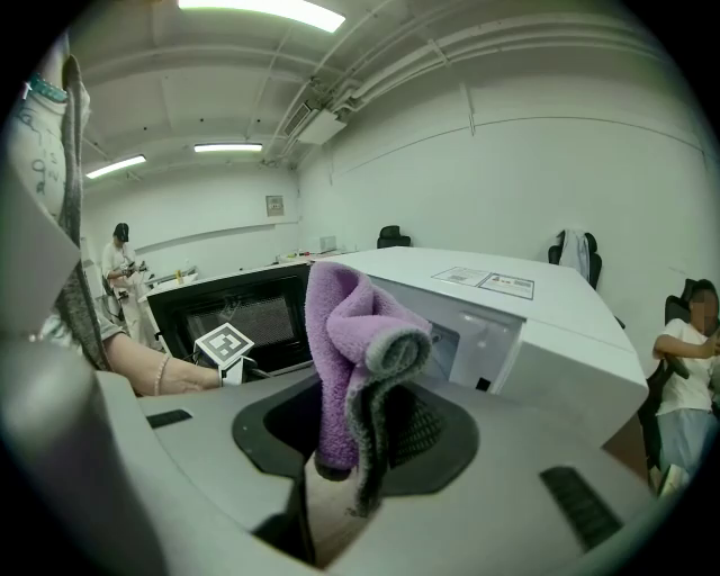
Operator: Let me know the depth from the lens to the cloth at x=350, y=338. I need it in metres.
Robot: 0.08 m
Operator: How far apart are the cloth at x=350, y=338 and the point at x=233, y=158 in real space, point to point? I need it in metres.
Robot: 5.05 m
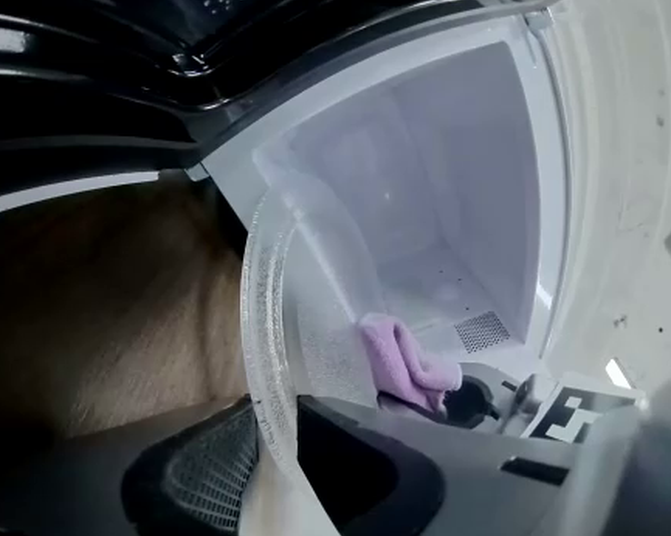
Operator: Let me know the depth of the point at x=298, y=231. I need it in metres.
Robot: 0.15 m
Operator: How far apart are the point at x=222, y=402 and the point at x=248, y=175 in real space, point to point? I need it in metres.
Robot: 0.13 m
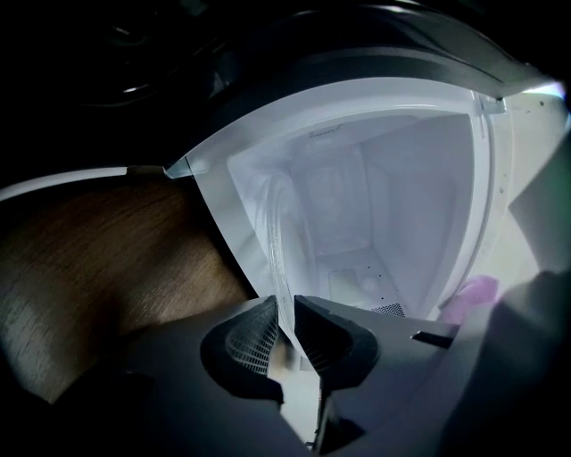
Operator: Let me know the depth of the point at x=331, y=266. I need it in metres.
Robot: 0.35 m
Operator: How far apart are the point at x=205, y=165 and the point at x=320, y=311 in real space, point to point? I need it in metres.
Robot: 0.12 m
